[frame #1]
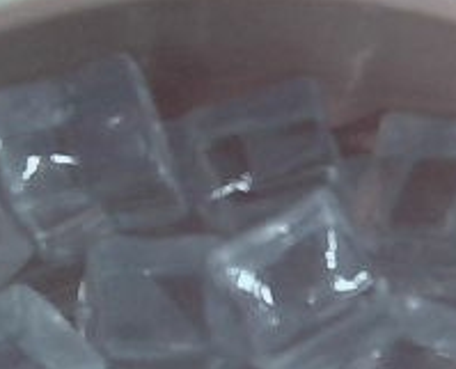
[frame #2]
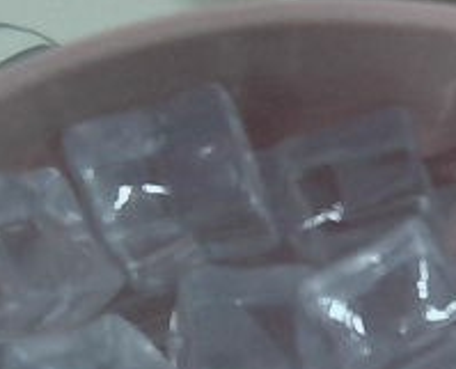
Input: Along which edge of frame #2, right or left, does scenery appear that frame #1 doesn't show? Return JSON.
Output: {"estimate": "left"}
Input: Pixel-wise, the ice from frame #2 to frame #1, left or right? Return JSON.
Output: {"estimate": "left"}
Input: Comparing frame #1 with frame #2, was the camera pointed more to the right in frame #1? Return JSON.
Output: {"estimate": "yes"}
